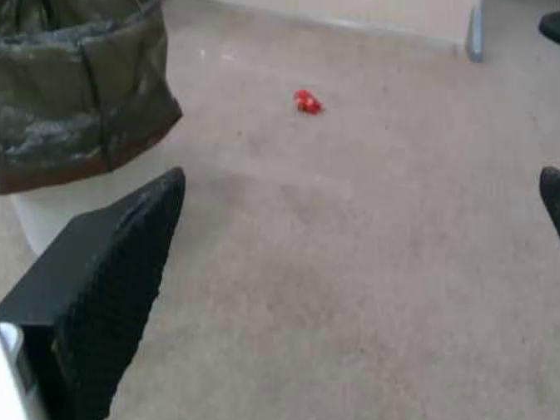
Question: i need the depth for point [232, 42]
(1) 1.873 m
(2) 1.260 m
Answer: 2

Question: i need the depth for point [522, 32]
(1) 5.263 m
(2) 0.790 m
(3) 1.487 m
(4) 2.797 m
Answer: 3

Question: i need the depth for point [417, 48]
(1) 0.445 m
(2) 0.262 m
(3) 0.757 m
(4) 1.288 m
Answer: 4

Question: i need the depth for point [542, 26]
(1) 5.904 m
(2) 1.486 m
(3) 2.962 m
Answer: 2

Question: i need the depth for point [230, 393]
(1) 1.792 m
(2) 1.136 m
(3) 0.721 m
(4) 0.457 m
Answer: 4

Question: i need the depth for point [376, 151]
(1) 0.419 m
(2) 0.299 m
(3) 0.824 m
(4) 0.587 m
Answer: 3

